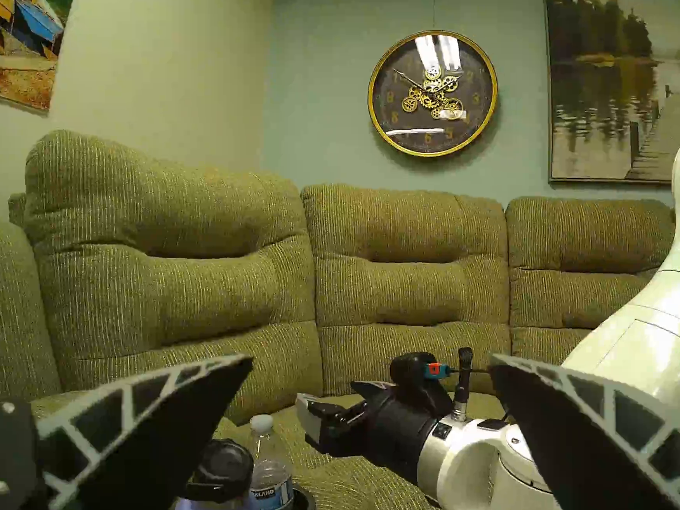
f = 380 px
From the camera's view, is the claim 'the black loop-handled cap located at (223, 478) is not right of the round clock' mistaken? no
To push the round clock toward the black loop-handled cap located at (223, 478), should I put my hand on the right or left side of the round clock, as seen from the camera? right
If the camera's view of one object were obstructed by the other after lining them up, which would be doing the obstructing, the black loop-handled cap located at (223, 478) or the round clock? the black loop-handled cap
Would an on-camera flash light the round clock less strongly than the black loop-handled cap located at (223, 478)? yes
